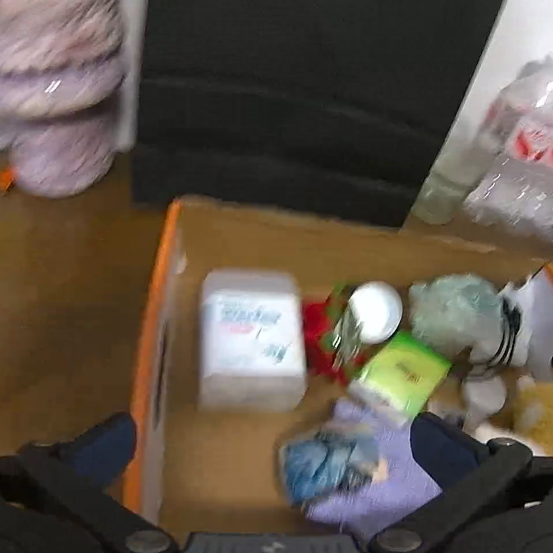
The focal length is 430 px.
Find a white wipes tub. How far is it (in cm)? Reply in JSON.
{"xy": [251, 345], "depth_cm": 25.7}
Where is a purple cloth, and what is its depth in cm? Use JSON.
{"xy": [369, 491], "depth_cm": 22.9}
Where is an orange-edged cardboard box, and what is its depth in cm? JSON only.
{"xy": [153, 339], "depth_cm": 21.7}
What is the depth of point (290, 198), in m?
0.377
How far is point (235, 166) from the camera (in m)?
0.351
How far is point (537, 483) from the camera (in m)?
0.077
